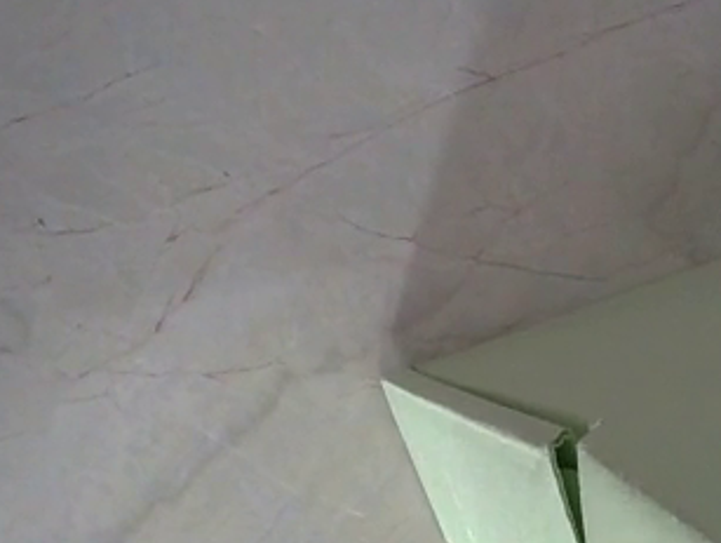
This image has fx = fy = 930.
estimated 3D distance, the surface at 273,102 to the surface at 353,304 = 4.5cm
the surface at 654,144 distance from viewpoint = 21.2cm
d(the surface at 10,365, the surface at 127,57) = 6.5cm
